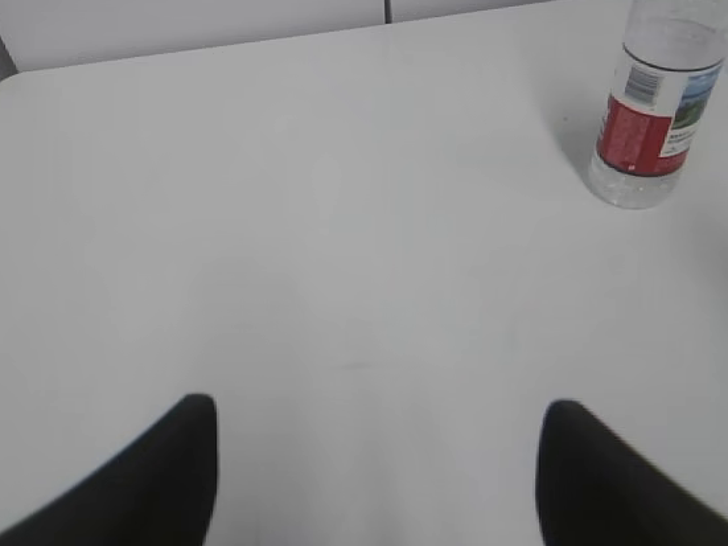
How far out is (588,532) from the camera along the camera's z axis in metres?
0.081

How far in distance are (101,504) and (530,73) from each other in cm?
49.1

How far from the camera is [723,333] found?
0.332 m

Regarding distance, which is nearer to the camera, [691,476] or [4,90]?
[691,476]

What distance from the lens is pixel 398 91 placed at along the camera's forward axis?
0.504m

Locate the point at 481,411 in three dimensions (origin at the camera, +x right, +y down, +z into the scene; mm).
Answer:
(57, 67, 316)

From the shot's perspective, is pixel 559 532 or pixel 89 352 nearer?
pixel 559 532

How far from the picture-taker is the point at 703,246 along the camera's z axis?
371mm

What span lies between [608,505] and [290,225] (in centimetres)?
34.3

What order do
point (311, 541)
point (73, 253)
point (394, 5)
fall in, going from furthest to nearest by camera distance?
1. point (394, 5)
2. point (73, 253)
3. point (311, 541)

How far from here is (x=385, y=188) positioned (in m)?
0.430

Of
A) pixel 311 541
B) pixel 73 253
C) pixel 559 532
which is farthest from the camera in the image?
pixel 73 253

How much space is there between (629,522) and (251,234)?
1.150 ft

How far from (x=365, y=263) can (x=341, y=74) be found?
0.213 metres

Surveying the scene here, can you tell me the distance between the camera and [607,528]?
0.259 feet

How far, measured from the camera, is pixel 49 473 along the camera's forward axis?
1.031 ft

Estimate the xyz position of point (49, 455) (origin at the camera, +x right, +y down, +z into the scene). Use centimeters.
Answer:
(-15.2, 8.8, 32.0)

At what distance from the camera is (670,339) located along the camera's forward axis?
0.332m

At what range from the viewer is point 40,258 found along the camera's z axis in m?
0.411

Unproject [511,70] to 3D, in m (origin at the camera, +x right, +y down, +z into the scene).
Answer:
(0.117, -0.160, 0.511)

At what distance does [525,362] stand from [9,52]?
517mm

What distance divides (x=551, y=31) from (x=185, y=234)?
0.352 metres

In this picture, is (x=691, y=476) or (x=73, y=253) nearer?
(x=691, y=476)
